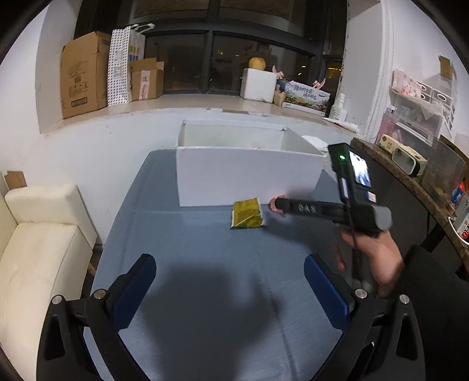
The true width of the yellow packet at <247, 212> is 2 in.
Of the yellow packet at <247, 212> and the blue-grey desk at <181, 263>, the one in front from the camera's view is the blue-grey desk.
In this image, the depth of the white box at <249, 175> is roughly 12 in.
